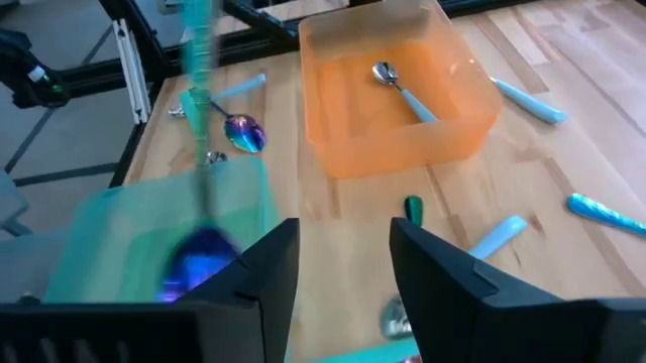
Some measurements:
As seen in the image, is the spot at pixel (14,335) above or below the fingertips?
below

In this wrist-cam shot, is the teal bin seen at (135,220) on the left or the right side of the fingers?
left

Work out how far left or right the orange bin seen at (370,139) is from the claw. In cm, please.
right: 3.4 cm

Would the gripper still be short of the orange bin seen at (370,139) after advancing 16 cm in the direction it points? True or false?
true

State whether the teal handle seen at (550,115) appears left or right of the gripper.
right

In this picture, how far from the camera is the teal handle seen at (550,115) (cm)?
~35.0 cm

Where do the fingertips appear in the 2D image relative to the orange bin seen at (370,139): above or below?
below

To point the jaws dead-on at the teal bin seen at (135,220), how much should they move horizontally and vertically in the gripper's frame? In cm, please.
left: 21.3 cm, down: 10.9 cm

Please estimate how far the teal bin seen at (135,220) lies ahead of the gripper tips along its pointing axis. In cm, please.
~22.0 cm

